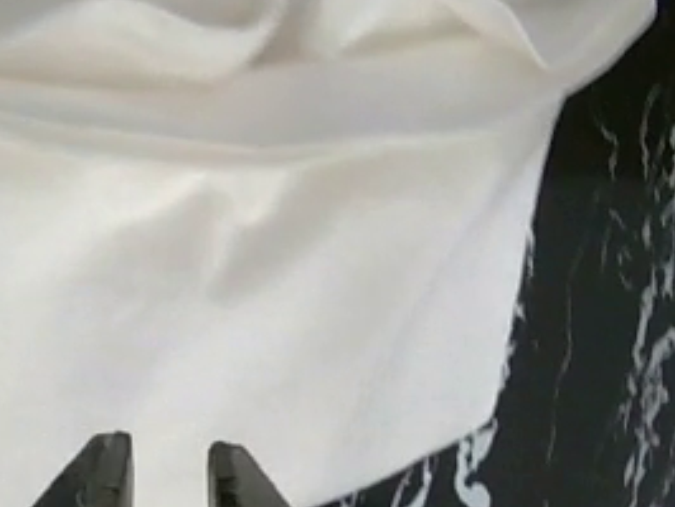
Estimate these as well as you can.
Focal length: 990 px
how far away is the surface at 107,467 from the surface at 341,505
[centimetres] 26 cm
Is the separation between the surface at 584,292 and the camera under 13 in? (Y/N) N
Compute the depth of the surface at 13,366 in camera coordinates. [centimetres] 25 cm
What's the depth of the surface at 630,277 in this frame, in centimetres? 48 cm
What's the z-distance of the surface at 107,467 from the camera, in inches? 5 in
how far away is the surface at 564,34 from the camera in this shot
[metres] 0.30 m
